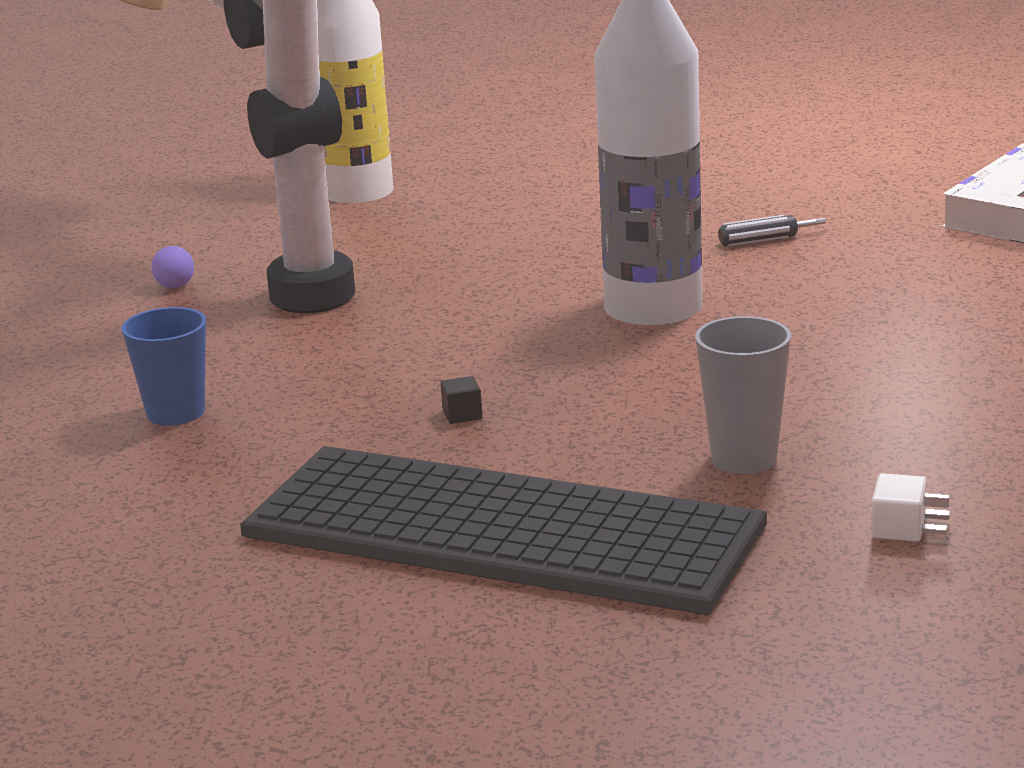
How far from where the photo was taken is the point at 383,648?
1402 mm

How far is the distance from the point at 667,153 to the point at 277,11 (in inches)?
13.91

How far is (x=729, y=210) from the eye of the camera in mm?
2107

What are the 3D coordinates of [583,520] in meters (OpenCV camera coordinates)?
(0.051, 0.097, 1.510)

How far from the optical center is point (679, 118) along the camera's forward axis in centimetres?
178.9

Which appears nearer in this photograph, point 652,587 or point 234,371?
point 652,587

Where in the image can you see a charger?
[905, 508]

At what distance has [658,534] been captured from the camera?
1.486 metres

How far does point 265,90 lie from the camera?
1864 mm

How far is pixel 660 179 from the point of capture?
1.804m

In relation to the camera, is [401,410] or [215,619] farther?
[401,410]

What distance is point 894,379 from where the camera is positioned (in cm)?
173.3

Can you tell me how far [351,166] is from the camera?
216.9cm

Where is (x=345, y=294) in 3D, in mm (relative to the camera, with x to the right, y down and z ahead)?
(-152, -82, 1933)

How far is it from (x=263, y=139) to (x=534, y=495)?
1.641 ft

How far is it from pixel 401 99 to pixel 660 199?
757 mm

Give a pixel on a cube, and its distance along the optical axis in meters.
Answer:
(461, 399), 1.695 meters

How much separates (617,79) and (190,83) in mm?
969

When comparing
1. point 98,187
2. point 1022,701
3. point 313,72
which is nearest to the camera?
point 1022,701
